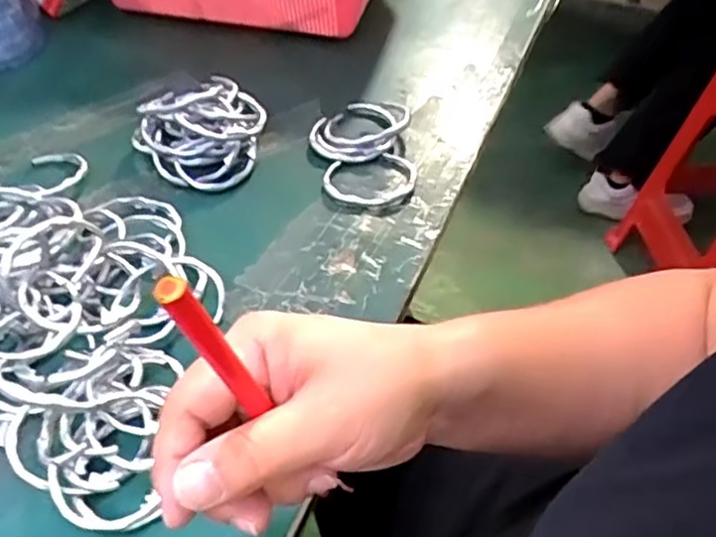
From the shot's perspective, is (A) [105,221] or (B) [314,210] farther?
(B) [314,210]

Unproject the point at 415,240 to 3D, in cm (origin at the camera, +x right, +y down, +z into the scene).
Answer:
(3.9, -1.9, 45.4)

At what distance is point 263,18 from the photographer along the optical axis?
60.4cm

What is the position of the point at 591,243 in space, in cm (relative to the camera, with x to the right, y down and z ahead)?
(56.3, -6.0, 161.7)

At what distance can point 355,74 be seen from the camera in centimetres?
62.7

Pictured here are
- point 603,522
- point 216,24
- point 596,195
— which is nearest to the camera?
point 603,522

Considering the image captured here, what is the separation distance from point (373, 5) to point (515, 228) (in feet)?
3.680

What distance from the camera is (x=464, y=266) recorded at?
5.593 ft

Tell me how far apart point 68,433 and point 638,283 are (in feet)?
1.009

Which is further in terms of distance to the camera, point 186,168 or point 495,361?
point 186,168

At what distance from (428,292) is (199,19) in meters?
0.888

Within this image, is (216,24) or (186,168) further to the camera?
(216,24)

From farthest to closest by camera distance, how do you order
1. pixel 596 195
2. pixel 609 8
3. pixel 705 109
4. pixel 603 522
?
pixel 609 8 → pixel 596 195 → pixel 705 109 → pixel 603 522

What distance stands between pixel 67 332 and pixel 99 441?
63 mm

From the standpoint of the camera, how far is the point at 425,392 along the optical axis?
247 millimetres

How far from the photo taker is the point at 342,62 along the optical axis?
0.620m

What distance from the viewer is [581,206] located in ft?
5.197

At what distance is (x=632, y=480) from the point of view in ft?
0.718

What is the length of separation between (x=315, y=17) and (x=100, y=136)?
213 millimetres

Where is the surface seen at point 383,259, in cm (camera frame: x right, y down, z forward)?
(1.7, -0.6, 44.1)

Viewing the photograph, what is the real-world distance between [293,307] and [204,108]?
173mm

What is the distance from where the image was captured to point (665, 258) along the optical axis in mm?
1566

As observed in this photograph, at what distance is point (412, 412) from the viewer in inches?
9.55
